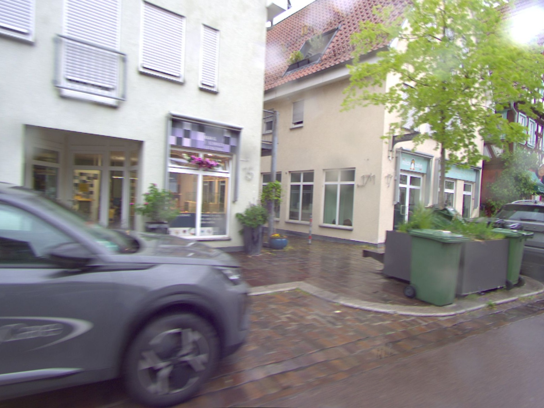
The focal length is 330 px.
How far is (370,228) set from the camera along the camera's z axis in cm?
1096

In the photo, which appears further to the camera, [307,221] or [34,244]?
[307,221]

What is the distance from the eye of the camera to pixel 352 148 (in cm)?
1154

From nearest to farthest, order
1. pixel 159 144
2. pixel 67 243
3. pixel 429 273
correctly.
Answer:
pixel 67 243 < pixel 429 273 < pixel 159 144

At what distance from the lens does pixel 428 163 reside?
12.5m

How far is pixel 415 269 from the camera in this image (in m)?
5.29

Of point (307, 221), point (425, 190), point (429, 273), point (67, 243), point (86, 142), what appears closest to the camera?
point (67, 243)

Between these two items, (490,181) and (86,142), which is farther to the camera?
(490,181)

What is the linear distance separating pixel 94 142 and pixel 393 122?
6740 millimetres

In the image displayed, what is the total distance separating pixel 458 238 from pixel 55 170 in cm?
847

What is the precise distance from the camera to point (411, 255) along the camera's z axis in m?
5.35

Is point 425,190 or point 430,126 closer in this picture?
point 430,126

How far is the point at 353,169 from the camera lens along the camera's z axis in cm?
1148

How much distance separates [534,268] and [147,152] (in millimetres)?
8553

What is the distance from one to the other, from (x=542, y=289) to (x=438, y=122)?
155 inches

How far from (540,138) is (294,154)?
1513cm

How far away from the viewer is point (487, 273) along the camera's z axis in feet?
19.7

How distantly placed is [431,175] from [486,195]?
5299mm

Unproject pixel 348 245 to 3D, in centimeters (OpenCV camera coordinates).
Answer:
(262, 139, 1162)

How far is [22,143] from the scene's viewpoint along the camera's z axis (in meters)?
6.76

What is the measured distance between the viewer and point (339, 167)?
39.6 feet

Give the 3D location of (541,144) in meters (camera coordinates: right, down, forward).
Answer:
(15.00, -3.18, 19.46)

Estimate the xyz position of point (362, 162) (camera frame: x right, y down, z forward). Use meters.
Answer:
(2.97, -1.31, 11.21)
